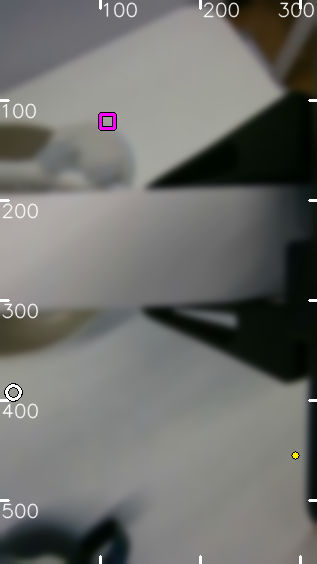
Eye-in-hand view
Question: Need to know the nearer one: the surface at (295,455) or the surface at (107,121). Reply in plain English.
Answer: The closer one is the surface at (295,455).

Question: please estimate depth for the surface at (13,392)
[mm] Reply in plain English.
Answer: That's 181 mm.

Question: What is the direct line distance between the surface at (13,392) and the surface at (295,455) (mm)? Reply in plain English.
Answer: Around 183 mm.

